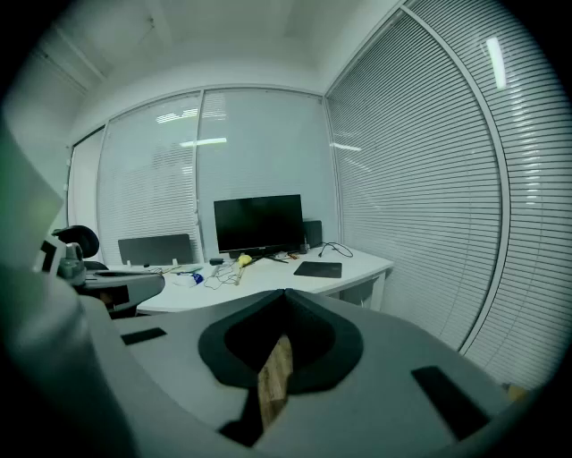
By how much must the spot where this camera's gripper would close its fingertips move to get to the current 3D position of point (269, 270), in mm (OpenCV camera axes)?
(-89, 185, 629)

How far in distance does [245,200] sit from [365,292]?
3.293ft

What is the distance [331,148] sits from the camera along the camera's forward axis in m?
1.08

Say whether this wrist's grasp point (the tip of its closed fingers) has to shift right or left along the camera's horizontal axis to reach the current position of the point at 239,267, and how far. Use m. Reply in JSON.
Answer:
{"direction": "left", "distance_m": 0.278}

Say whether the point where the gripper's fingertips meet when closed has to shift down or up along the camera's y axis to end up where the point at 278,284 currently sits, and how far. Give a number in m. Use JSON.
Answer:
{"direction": "down", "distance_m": 0.207}

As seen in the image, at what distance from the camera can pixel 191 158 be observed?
80.3 centimetres

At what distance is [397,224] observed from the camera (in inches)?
25.35

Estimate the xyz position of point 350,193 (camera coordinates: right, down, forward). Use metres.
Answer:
(0.517, -0.278, 1.008)

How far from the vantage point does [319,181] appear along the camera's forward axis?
108.4cm

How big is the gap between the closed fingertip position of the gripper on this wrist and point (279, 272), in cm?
63.2

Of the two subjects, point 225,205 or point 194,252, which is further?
point 194,252

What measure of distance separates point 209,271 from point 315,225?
0.81m

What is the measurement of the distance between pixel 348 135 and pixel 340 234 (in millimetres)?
841

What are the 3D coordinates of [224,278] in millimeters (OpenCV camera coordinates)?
(-329, 269, 659)

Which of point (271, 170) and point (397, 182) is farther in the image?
point (271, 170)

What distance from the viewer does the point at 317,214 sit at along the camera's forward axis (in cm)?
110.1

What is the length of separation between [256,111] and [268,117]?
0.11 metres

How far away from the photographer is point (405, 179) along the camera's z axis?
55.5 centimetres

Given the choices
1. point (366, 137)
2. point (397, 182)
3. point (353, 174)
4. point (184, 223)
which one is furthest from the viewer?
point (353, 174)

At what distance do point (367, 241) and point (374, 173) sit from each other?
471 millimetres

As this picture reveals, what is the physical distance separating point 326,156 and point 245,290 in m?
1.18

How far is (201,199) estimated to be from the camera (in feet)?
2.82

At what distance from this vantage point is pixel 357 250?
0.93m

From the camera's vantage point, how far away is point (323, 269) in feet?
2.28

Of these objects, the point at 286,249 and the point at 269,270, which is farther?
the point at 286,249

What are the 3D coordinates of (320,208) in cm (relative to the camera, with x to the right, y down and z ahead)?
(28.4, -16.2, 110.4)

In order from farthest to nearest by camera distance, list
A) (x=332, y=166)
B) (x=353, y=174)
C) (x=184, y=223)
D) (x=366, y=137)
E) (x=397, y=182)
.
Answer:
1. (x=332, y=166)
2. (x=353, y=174)
3. (x=184, y=223)
4. (x=366, y=137)
5. (x=397, y=182)
